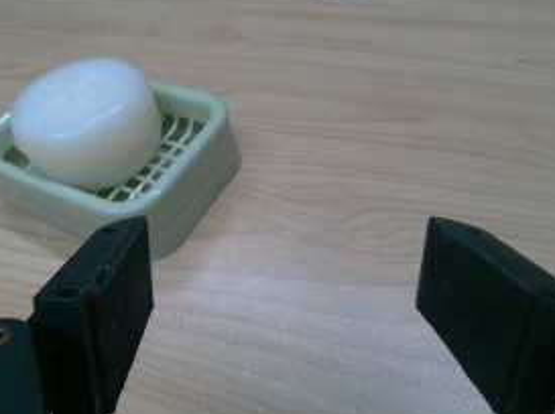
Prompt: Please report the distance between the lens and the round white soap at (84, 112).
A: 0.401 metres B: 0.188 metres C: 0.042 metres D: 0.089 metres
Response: B

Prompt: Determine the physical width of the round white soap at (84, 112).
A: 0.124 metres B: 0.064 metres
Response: B

